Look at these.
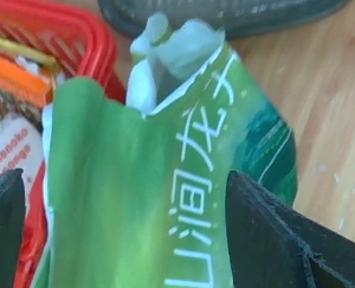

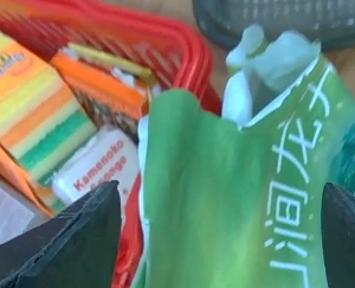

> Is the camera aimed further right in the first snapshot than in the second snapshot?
Yes.
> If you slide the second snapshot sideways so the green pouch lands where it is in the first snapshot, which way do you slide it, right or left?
Left.
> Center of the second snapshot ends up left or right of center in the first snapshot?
Left.
